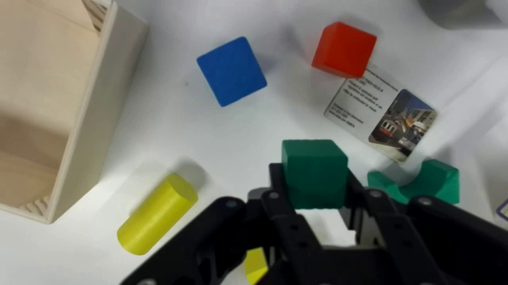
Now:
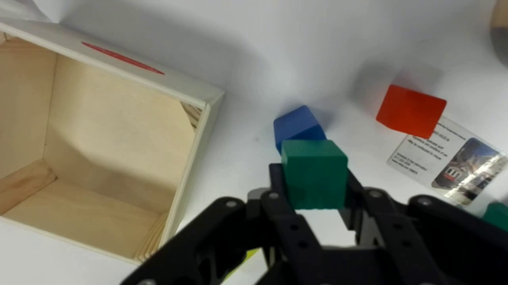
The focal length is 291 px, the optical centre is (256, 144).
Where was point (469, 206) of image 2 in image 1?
[405, 163]
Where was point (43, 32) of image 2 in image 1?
out of view
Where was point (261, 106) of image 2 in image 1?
[191, 45]
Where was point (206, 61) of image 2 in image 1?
out of view
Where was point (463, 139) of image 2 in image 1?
[396, 90]
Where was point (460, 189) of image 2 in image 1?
[396, 144]
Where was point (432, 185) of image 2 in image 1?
[369, 140]
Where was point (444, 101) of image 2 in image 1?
[374, 37]
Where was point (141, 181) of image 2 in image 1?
[47, 132]
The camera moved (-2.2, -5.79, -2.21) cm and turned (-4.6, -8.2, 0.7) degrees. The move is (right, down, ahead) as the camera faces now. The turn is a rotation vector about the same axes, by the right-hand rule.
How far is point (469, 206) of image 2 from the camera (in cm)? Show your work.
Same point in image 1: (405, 163)
Lens distortion: small
Corrected for the turn = (405, 163) rotated by (4.6, 8.2, -0.7) degrees = (462, 138)
Parallax in y = 138 - 206 = -68 px
Pixels from centre = 138 - 144 = -6 px
Depth = (focal length * move down - pixels from centre * move ahead) / parallax = (291 * (-5.79) - (-6) * (-2.21)) / (-68) = (-1684.89 - 13.26) / (-68) = -1698.15 / (-68) = 25.0 cm
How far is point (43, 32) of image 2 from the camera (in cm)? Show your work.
Same point in image 1: out of view, so can't triangulate
Depth ≈ 17.6 cm
